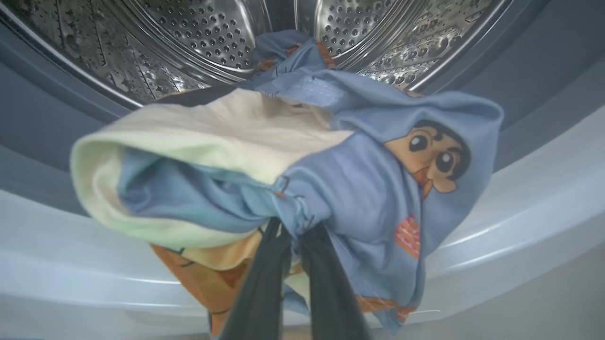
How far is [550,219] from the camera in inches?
4.87

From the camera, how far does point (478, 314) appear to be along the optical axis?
0.376 metres

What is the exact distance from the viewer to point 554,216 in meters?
0.122

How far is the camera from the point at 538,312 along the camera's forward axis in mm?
392
